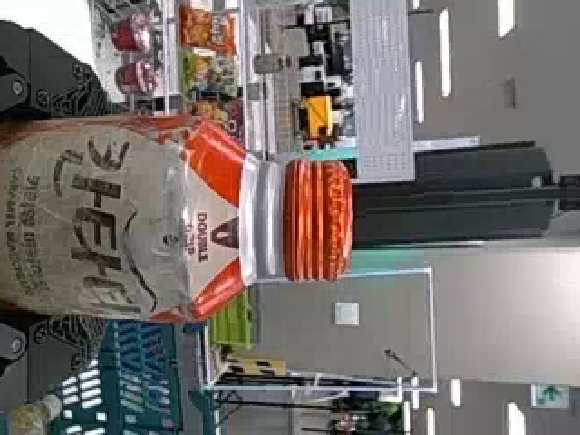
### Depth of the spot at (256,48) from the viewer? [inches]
56.1 inches.

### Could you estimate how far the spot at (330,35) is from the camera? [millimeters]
8675 millimeters.

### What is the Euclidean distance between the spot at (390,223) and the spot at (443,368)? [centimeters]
112.3 centimeters.

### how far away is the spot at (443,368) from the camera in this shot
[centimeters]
214.4 centimeters.

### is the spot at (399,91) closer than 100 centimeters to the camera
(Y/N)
N.

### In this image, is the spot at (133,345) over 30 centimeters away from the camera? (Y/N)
Y.

